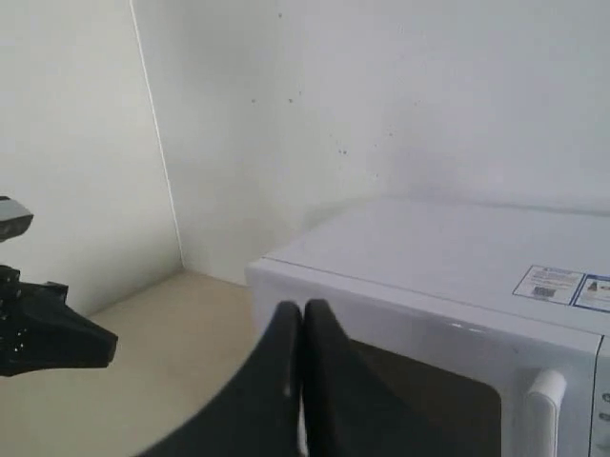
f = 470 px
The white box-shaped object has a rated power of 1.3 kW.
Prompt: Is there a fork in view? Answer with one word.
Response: No

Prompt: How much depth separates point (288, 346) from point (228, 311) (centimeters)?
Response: Approximately 91.8 centimetres.

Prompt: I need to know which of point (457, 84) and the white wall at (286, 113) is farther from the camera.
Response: The white wall at (286, 113).

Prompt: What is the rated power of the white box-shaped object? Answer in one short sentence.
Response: Its rated power is 1.3 kW.

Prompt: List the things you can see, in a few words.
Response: White box-shaped object, labels, white walls, beige surface, black gripper parts

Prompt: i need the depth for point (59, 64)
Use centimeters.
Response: Approximately 99.5 centimetres.

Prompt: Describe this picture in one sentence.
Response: A white, box-shaped object with a dark opening in front stands on a beige surface against white walls, with black gripper parts at the left and bottom of the view.

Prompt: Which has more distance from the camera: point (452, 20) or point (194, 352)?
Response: Point (194, 352).

